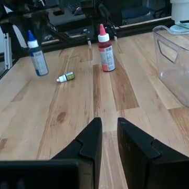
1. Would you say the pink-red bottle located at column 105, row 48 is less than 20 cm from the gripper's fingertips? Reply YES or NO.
NO
